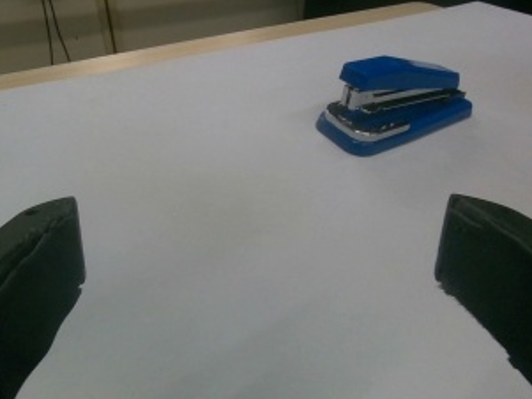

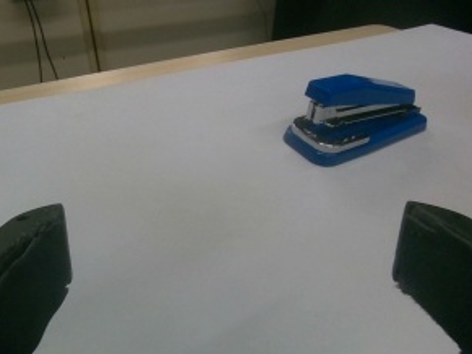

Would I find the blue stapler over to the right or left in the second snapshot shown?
right
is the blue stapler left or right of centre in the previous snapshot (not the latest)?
right
